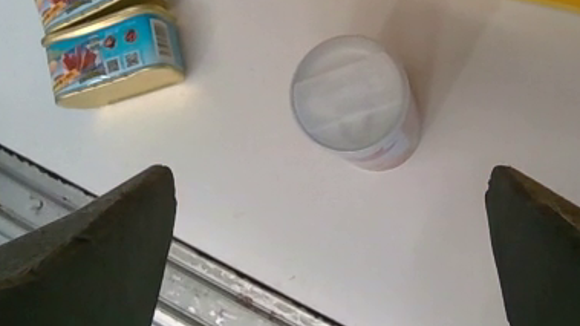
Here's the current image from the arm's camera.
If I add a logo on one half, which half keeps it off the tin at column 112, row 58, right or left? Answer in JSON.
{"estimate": "right"}
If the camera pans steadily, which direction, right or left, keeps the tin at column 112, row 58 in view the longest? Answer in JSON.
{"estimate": "left"}
